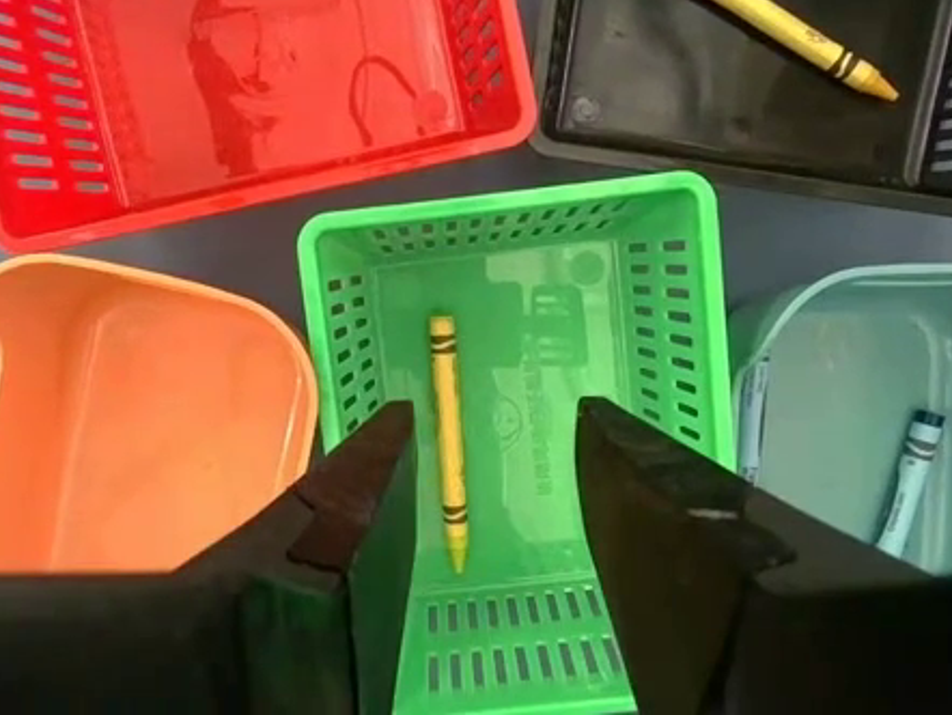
- I'm aiming for the green tray @ (x=647, y=242): left or right from here?
- Right
- What's the remaining forward stroke to the green tray @ (x=647, y=242)? Report lengths in metres.
- Approximately 0.119 metres
